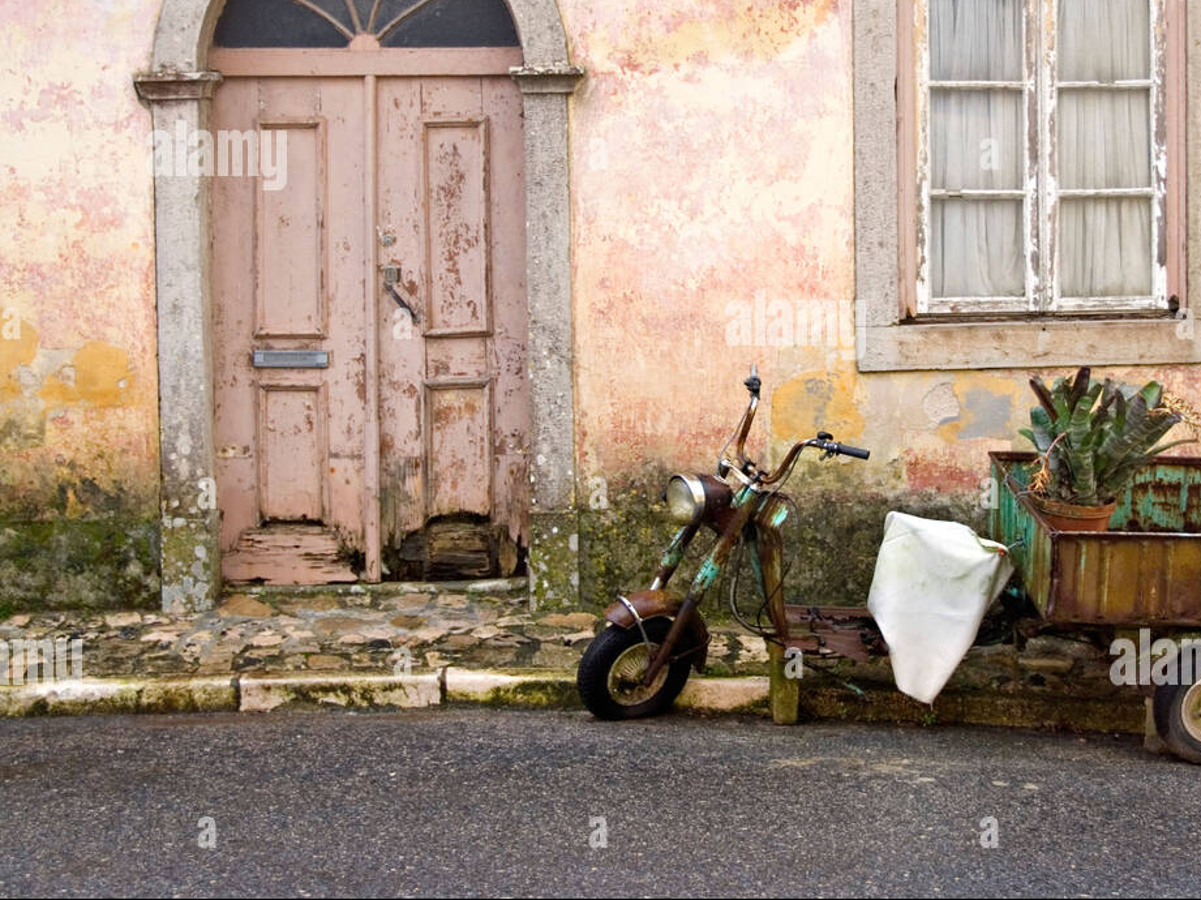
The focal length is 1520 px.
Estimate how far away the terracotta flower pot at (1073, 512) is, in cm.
579.3
